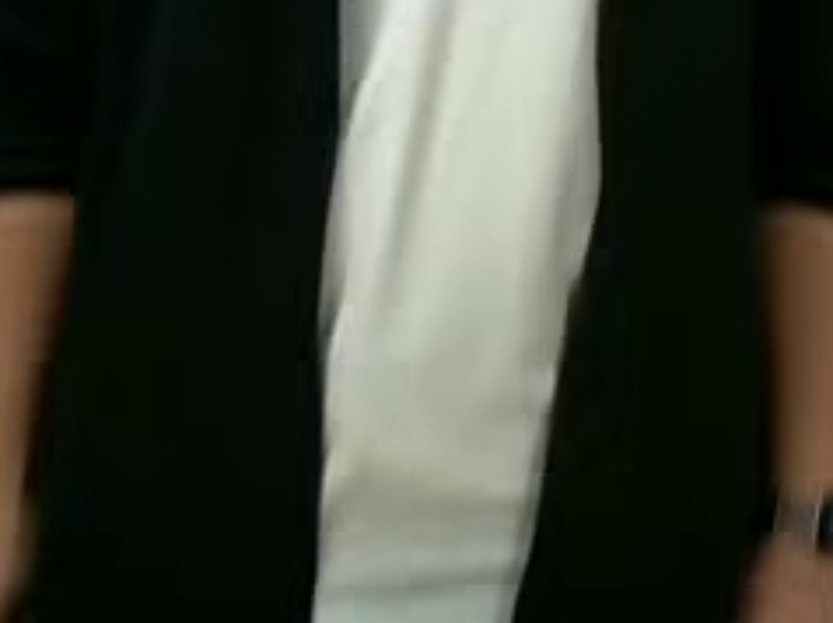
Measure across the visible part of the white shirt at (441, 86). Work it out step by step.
Real size: about 13.1 cm
Edge pixels: (341, 85), (596, 90)
Size in the image = sqrt((596 - 341)^2 + (90 - 85)^2) = 255 px
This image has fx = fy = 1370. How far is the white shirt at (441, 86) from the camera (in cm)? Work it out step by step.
Depth = focal length * real size / size in the image = 1370 * 13.1 / 255 = 70.4 cm
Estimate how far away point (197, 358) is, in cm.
71.7
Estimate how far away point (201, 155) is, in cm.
69.4
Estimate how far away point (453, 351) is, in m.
0.725
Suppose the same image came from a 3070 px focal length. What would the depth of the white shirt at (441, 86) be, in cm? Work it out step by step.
Depth = focal length * real size / size in the image = 3070 * 13.1 / 255 = 157.7 cm
